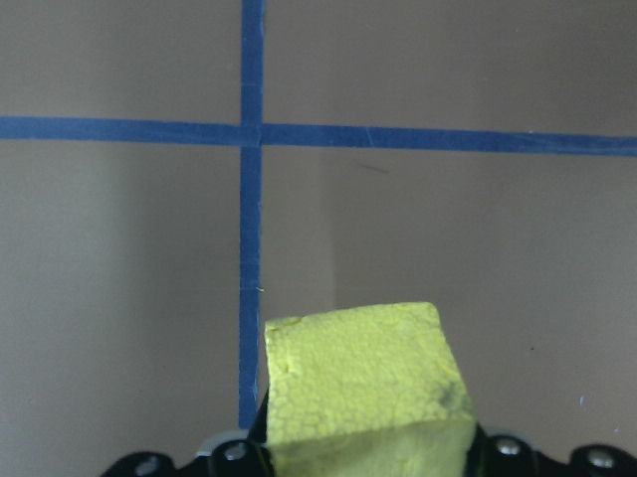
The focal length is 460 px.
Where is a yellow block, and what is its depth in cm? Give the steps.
Position in the image: (370, 401)
Edges: (270, 393), (465, 389)
Size in the image = sqrt((465 - 270)**2 + (393 - 389)**2) = 195 px
True size ~ 5.8 cm
Distance = focal length * true size / size in the image = 460 * 5.8 / 195 = 13.7 cm
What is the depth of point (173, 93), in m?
0.210
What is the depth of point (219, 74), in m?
0.209
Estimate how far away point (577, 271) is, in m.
0.243
